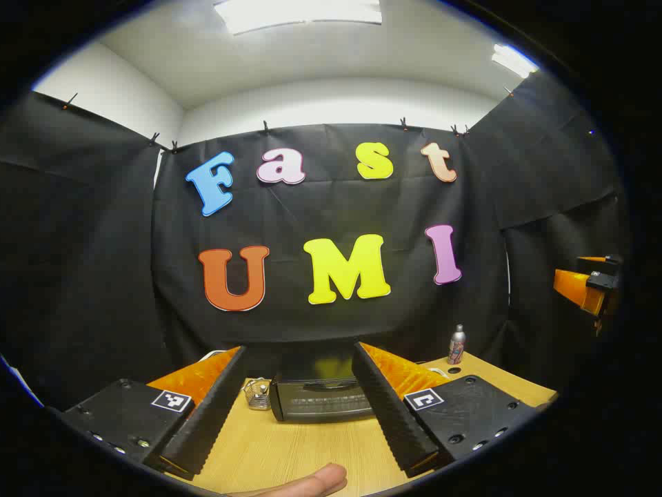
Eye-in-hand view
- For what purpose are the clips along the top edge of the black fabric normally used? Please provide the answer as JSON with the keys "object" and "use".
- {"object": "clip", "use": "holding fabric or other items in place"}
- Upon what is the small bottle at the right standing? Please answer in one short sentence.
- The bottle is standing on the wooden tabletop.
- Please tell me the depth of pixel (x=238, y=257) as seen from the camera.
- Pixel (x=238, y=257) sits 83.0 cm from the camera.
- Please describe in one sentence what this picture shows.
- A wide-angle view shows the two jaws of a gripper over a wooden surface with a dark oven-like appliance, in front of black curtains bearing colourful letters that spell "Fast UMI".
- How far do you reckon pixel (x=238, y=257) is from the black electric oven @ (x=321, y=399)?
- The direct distance between pixel (x=238, y=257) and the black electric oven @ (x=321, y=399) works out to 66.7 cm.
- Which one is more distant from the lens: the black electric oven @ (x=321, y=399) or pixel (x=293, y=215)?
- Of the black electric oven @ (x=321, y=399) and pixel (x=293, y=215), the camera is farther from pixel (x=293, y=215).
